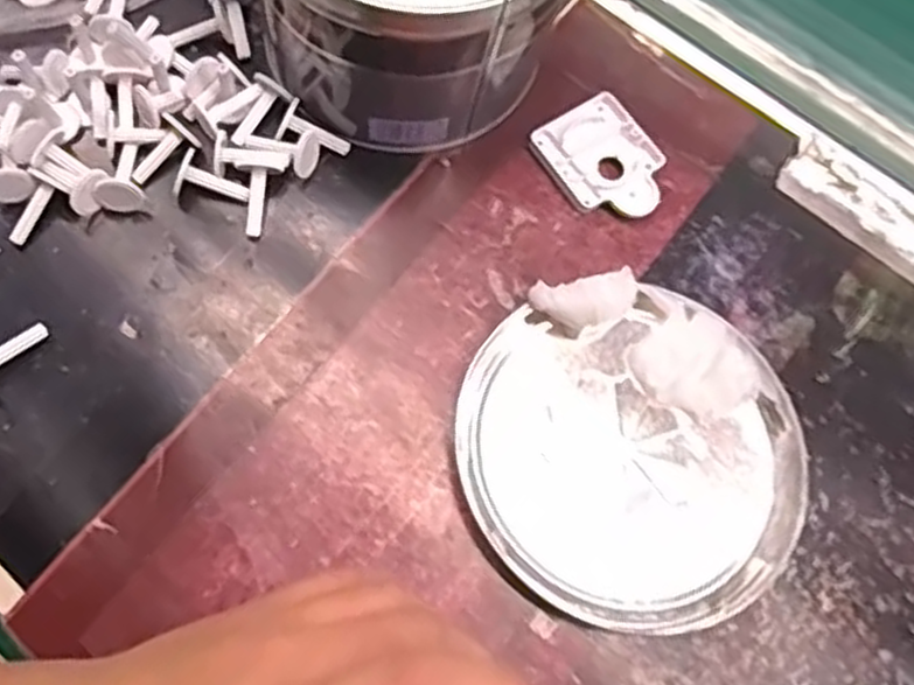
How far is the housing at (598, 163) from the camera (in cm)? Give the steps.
Opposite edges: (563, 114), (649, 214)
Actual size: about 5.8 cm
Size in pixels = sqrt((649 - 563)^2 + (214 - 114)^2) = 132 px
Focal length: about 880 px
Depth = focal length * actual size / size in pixels = 880 * 5.8 / 132 = 38.7 cm
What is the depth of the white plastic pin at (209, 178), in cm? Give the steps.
Opposite edges: (174, 182), (249, 190)
Actual size: about 3.3 cm
Size in pixels = sqrt((249 - 174)^2 + (190 - 182)^2) = 75 px
Depth = focal length * actual size / size in pixels = 880 * 3.3 / 75 = 38.7 cm
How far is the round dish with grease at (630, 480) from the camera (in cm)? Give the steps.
Opposite edges: (452, 454), (808, 454)
Actual size: about 13.6 cm
Size in pixels = 808 - 452 = 356 px
Depth = focal length * actual size / size in pixels = 880 * 13.6 / 356 = 33.6 cm
